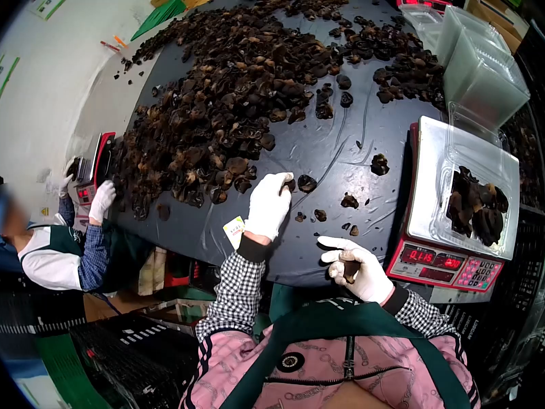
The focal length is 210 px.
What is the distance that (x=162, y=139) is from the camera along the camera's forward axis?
477 millimetres

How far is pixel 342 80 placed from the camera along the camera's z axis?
0.433m

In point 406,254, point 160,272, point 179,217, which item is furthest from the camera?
point 160,272

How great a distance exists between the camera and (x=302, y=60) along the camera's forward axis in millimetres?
438

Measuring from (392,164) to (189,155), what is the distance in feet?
1.557

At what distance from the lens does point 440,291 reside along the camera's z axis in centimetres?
32.1

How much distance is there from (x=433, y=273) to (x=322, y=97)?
1.518 feet

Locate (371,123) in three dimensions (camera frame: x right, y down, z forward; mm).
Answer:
(229, -187, 418)

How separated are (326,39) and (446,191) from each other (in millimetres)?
537

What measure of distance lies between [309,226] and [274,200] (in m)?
0.112

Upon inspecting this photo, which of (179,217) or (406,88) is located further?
(179,217)

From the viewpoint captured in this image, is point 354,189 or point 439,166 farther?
point 354,189

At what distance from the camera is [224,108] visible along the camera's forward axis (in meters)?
0.442

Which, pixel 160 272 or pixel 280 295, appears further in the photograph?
pixel 160 272

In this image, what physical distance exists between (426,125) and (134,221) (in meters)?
0.850

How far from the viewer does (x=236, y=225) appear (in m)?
0.485

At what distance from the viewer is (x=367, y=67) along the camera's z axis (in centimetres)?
43.3

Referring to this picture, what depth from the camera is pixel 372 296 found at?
1.004ft

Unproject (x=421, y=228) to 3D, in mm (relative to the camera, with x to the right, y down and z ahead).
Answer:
(243, 40, 277)

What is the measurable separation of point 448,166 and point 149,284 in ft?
3.820

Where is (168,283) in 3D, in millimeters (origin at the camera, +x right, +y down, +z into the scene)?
(-589, 448, 1014)

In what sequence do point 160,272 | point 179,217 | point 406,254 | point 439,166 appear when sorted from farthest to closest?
point 160,272
point 179,217
point 406,254
point 439,166

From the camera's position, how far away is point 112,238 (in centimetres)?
70.6
